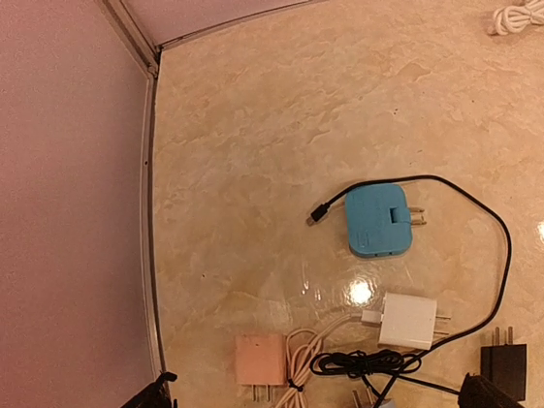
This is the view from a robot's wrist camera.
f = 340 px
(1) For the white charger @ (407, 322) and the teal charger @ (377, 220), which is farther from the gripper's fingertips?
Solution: teal charger
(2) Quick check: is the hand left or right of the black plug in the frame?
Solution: left
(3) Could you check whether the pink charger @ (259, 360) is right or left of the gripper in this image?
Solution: left
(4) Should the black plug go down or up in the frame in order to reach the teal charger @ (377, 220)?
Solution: up
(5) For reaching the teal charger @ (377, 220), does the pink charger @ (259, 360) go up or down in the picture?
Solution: up
